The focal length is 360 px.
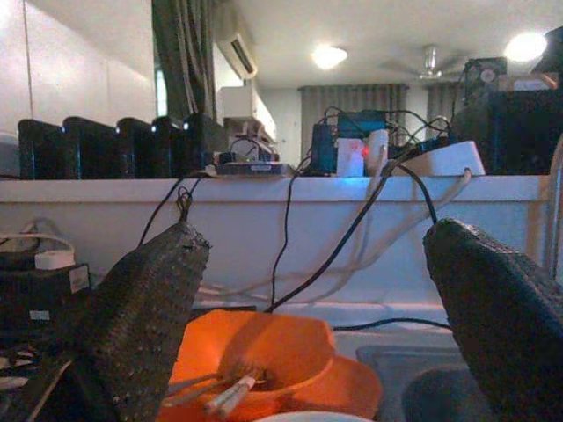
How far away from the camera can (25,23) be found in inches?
27.30

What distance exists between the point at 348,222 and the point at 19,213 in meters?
0.54

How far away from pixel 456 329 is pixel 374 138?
471 mm

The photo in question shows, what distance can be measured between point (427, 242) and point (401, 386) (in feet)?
1.20

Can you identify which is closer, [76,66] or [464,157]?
[464,157]

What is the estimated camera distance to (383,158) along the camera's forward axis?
51.2 centimetres

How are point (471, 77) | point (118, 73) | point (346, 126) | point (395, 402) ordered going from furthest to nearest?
point (118, 73) → point (471, 77) → point (346, 126) → point (395, 402)

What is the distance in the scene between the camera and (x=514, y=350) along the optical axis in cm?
6.5

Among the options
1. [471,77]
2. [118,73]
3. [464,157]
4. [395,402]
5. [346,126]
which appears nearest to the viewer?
[395,402]

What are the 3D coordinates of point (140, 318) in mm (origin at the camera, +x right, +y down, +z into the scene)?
(-26, 20, 65)

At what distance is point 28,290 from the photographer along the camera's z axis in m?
0.48

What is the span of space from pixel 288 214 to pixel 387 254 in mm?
160

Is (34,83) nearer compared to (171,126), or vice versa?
(171,126)

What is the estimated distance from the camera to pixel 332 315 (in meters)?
0.54

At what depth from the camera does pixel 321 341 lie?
15.33 inches

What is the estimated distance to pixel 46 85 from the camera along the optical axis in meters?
0.74

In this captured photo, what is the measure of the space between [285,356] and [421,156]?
0.33 metres

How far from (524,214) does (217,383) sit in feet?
1.53

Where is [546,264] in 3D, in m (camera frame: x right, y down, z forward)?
(0.348, 0.069, 0.465)

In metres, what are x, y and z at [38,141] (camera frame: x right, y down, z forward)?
(-0.422, -0.122, 0.612)

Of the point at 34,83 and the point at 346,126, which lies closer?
the point at 346,126

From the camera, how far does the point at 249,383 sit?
0.30m

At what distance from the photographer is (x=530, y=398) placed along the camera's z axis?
0.202ft
